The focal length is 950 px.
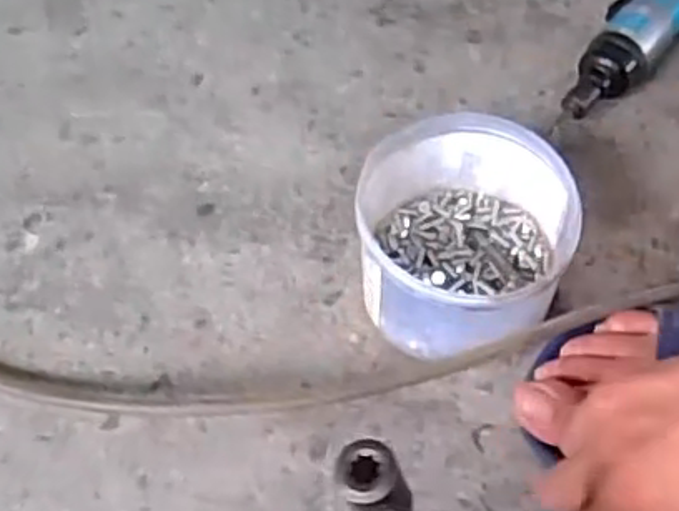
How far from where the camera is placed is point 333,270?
571mm

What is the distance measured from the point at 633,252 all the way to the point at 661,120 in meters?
0.106

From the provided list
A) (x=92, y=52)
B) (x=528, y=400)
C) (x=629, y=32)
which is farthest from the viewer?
(x=92, y=52)

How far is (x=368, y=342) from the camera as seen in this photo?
543mm

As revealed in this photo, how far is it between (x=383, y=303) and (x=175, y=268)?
0.131 m

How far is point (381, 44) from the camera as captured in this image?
0.663m

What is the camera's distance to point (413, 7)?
679 mm

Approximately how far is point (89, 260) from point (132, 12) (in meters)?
0.211

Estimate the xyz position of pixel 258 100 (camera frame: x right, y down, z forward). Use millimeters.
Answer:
(-54, -106, 644)

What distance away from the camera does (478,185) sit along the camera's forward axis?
56.7 cm

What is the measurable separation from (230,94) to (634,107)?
273 mm

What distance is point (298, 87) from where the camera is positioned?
64.8 centimetres

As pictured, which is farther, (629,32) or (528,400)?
(629,32)

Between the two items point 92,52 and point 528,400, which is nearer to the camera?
point 528,400

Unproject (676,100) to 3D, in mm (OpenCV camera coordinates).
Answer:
(228, -105, 629)

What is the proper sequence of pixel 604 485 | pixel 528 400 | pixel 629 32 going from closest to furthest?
pixel 604 485 → pixel 528 400 → pixel 629 32

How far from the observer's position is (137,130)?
0.637 m

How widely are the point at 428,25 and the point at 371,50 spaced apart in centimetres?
4.6

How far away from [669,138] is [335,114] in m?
0.221

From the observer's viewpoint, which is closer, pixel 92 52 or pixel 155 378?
pixel 155 378

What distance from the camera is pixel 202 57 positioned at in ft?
2.171

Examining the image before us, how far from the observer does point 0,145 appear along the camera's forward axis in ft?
2.076

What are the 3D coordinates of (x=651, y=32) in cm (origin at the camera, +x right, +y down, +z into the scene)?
(20.6, -14.7, 61.2)
